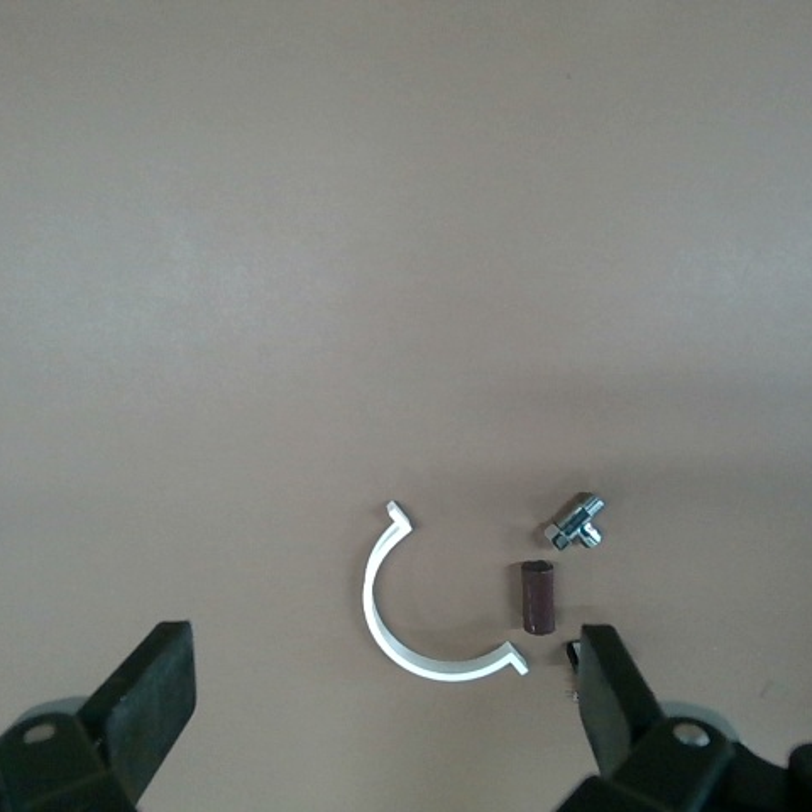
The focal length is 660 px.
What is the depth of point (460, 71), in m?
0.556
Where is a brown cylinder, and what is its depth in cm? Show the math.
Pixel: (537, 574)
Edges: (536, 560), (539, 635)
Apparent size = √((539 - 536)² + (635 - 560)²) = 75 px
Actual size ≈ 6.7 cm
Distance = focal length · actual size / apparent size = 660 · 6.7 / 75 = 59.0 cm
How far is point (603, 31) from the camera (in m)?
0.558
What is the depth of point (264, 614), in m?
0.604
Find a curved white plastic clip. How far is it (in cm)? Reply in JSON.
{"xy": [435, 669], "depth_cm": 60.2}
